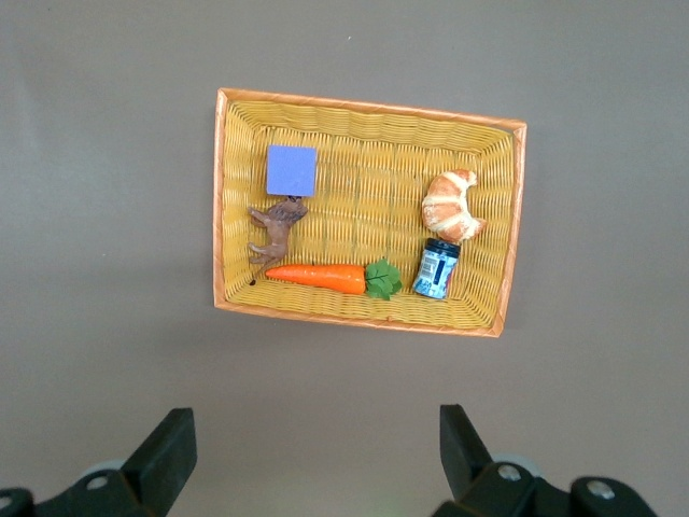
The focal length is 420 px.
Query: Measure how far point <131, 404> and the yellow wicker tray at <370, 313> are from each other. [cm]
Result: It's about 39.0 cm.
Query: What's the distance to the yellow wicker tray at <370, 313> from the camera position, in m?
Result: Estimated at 0.567 m.
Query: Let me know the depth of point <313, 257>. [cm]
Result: Looks like 59.6 cm.
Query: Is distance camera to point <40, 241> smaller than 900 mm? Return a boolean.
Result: true
